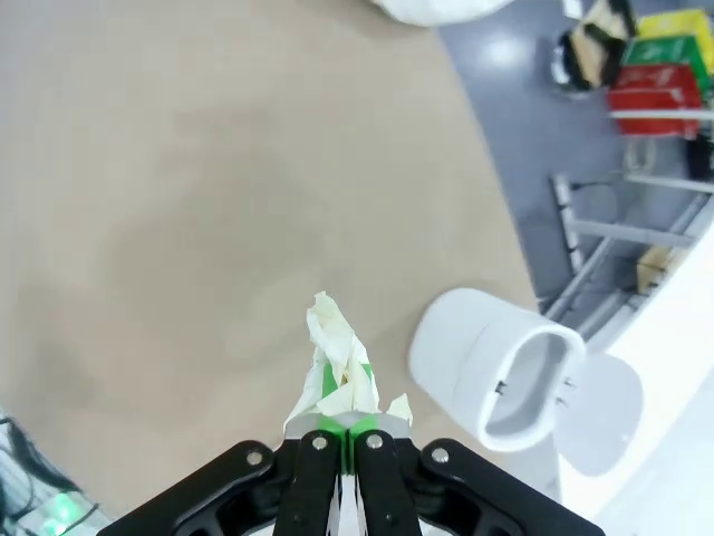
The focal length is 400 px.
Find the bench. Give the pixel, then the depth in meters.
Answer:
(169, 201), 0.320 meters

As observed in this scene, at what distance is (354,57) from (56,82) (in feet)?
0.910

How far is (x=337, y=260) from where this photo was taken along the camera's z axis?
0.392 m

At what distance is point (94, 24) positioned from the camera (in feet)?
0.820

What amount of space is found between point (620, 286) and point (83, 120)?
247.4cm

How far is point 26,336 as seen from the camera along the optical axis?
0.951ft

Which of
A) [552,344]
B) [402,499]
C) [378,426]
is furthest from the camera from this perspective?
[552,344]

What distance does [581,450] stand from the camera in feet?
1.059

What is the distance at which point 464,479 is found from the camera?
85mm

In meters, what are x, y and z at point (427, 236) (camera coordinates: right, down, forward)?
(0.074, -0.044, 0.422)

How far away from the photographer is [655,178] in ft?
5.594

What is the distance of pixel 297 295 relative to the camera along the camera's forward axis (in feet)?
1.262

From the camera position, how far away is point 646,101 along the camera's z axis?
144.9 cm

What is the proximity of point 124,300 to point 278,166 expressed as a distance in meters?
0.185

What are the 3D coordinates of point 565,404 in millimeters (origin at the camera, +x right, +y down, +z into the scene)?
(215, 131, 369)

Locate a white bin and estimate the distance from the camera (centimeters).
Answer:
(491,374), 32.9 centimeters

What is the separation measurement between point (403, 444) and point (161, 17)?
0.370m

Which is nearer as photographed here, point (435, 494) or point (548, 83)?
point (435, 494)

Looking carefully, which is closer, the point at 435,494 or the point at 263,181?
the point at 435,494
